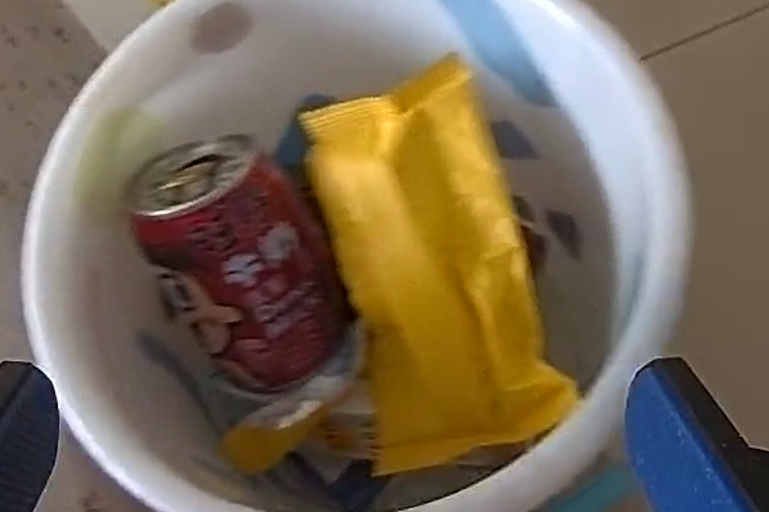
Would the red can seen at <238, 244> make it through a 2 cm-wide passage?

no

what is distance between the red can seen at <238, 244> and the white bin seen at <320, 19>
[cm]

Approximately 8.4 cm.

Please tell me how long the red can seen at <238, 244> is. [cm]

Roughly 9.1 cm.

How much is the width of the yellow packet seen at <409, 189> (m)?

0.058 m wide.

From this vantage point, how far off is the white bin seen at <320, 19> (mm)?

Its depth is about 286 mm.

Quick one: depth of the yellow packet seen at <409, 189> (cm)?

The yellow packet seen at <409, 189> sits about 25.6 cm away.

